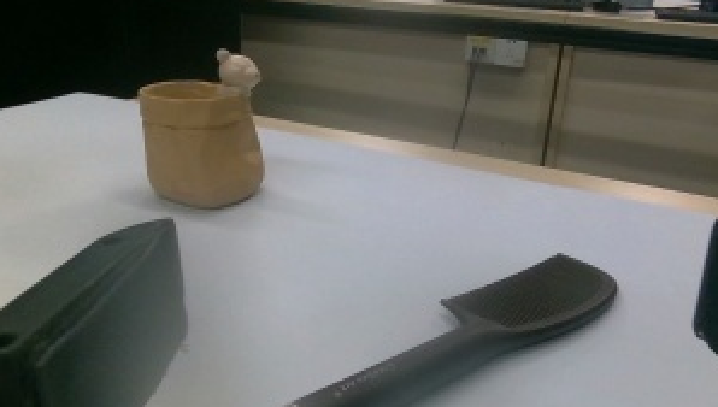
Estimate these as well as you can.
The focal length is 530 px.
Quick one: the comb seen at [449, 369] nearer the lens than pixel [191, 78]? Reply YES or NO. YES
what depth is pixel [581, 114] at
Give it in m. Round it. About 1.45 m
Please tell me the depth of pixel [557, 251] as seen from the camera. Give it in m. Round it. About 0.33 m
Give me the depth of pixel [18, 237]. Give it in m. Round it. About 0.34 m
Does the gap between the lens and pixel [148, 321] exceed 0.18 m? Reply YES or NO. NO
